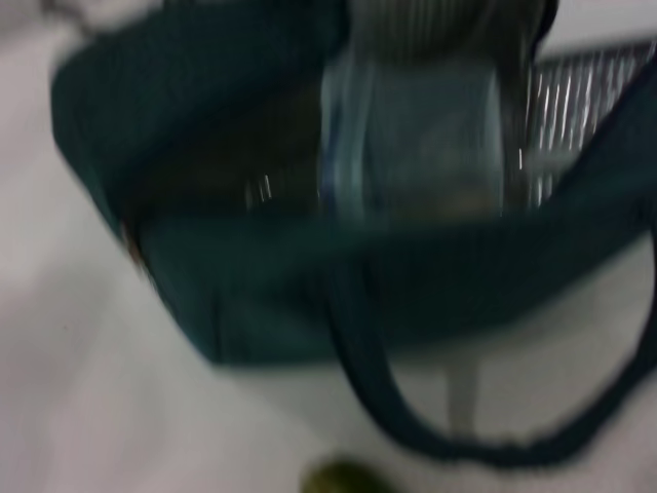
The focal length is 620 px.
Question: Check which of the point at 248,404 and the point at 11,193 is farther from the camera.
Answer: The point at 11,193

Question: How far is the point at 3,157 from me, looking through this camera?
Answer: Roughly 0.541 metres

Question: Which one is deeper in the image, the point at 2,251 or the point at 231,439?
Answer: The point at 2,251

